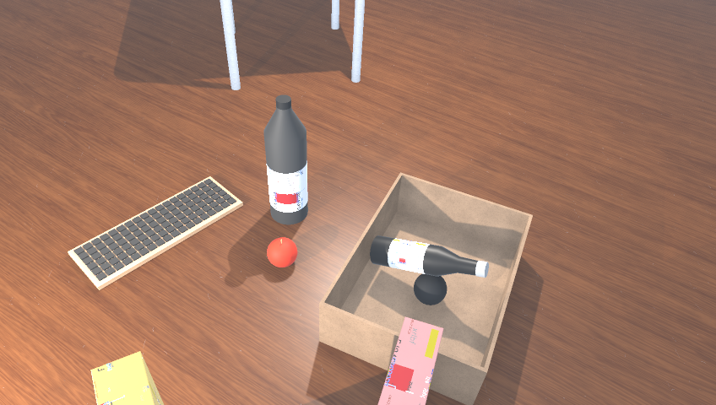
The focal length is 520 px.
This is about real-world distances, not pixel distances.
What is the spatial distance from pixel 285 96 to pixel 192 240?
1.284 ft

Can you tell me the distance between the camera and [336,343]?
3.203 ft

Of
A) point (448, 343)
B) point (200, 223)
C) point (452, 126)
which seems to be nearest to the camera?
point (448, 343)

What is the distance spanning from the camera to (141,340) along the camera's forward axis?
979mm

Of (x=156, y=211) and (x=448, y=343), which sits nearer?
(x=448, y=343)

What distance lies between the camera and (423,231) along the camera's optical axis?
121.7cm

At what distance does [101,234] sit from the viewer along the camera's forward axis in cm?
114.4

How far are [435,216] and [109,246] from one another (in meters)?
0.72

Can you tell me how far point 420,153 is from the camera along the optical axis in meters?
1.43

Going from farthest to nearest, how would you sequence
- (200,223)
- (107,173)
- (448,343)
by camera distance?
(107,173), (200,223), (448,343)

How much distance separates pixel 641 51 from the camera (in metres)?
1.95

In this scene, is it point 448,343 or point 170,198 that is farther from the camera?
point 170,198

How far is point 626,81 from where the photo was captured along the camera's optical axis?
178.5cm

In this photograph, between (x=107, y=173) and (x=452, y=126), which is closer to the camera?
(x=107, y=173)

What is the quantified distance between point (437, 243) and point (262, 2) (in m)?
1.40

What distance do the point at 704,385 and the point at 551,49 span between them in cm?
131.9

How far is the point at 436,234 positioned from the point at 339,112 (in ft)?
1.78

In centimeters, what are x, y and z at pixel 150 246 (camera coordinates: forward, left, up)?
(112.3, 44.4, -9.5)

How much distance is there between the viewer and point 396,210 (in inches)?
49.25

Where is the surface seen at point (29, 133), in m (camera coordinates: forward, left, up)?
(1.410, 0.884, 0.185)

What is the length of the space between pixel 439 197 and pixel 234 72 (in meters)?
0.78

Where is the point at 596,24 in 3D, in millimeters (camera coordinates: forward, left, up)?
(2113, -961, 720)

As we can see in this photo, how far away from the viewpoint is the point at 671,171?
1.44 metres
